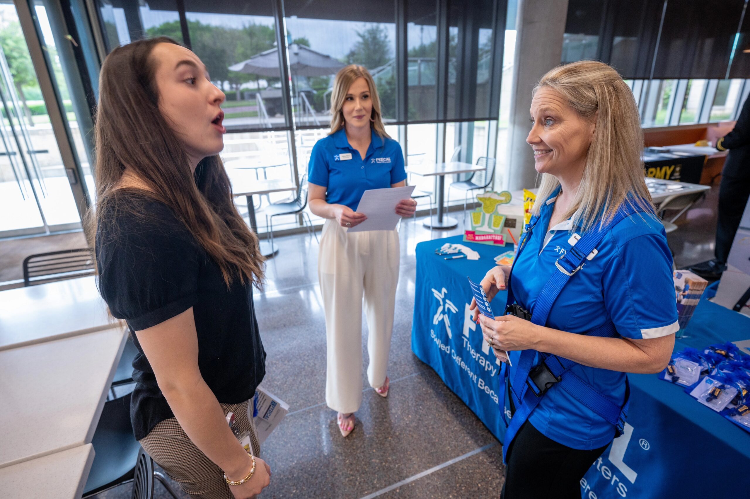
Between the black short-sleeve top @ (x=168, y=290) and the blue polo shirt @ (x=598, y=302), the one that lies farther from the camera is the blue polo shirt.
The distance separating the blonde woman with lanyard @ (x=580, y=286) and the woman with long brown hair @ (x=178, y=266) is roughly 890 mm.
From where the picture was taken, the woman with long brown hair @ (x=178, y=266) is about 848 mm away.
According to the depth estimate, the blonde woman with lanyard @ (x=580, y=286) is 997 mm from the camera.
